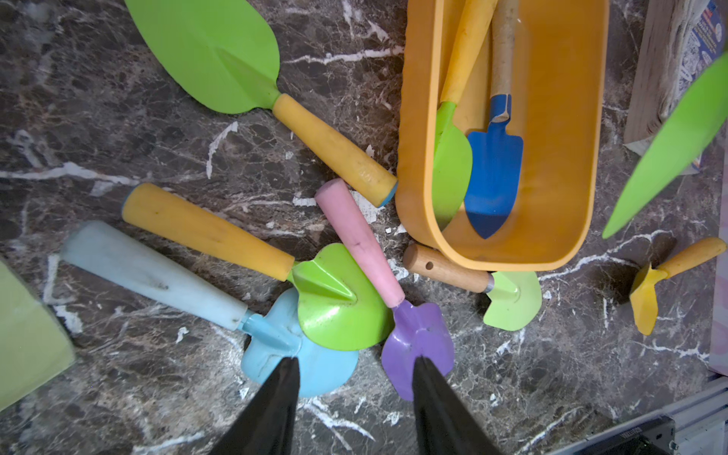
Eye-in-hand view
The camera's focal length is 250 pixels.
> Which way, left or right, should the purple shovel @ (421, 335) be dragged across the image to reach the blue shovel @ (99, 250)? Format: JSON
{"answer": "left"}
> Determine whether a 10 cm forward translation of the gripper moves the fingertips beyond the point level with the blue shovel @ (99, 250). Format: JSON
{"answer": true}
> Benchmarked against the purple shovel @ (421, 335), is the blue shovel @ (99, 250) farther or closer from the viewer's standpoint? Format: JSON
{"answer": "closer"}
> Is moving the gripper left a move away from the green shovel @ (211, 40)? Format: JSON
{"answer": false}
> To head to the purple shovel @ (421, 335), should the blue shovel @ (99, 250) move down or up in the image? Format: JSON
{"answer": "down"}
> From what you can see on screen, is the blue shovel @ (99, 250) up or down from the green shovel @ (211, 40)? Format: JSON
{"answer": "down"}
